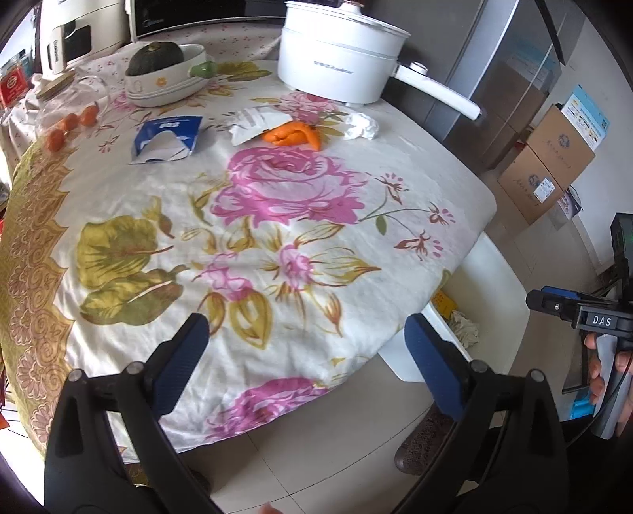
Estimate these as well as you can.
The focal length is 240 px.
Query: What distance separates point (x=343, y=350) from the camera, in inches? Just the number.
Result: 7.4
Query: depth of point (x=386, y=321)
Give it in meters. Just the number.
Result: 0.197
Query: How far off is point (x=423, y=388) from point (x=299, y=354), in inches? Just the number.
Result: 18.7
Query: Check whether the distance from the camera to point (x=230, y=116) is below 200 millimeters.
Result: no
